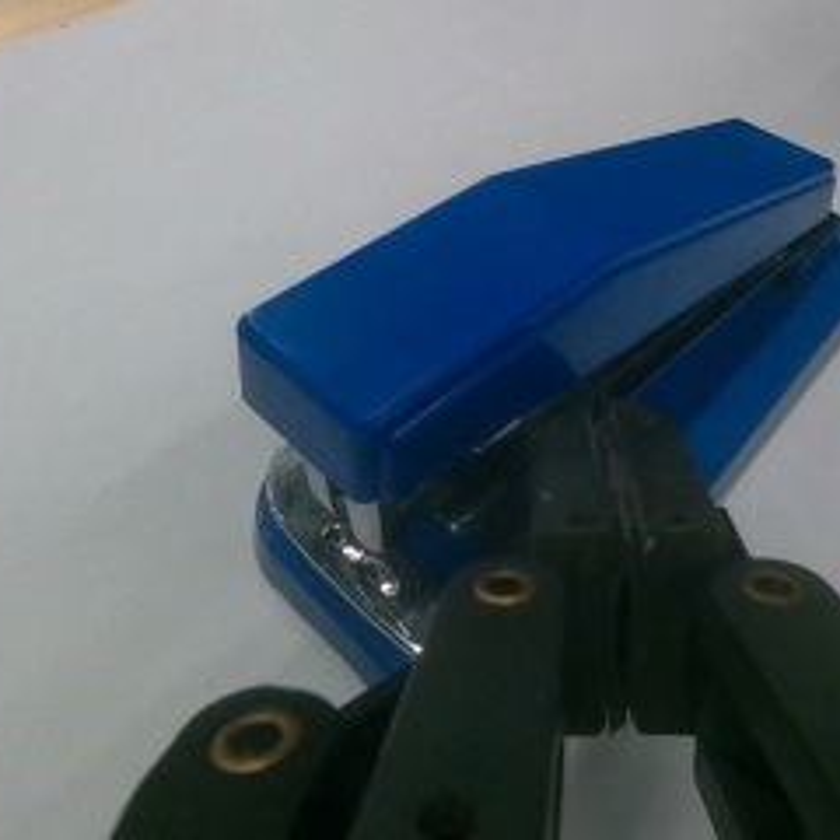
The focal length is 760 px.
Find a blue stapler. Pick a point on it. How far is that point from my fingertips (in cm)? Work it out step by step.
Where the fingertips would meet: pixel (586, 471), depth: about 11.4 cm
Blue stapler: pixel (642, 271), depth: about 9.6 cm
Forward = object depth - fingertip depth = 9.6 - 11.4 = -1.8 cm
Right of the fingertips: about 0.6 cm
Down from the fingertips: about -2.6 cm
Total distance = sqrt(forward^2 + right^2 + down^2) = sqrt((-1.8)^2 + 0.6^2 + (-2.6)^2) = 3.2 cm
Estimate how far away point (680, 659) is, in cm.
7.4
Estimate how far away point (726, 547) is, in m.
0.075
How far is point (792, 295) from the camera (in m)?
0.153
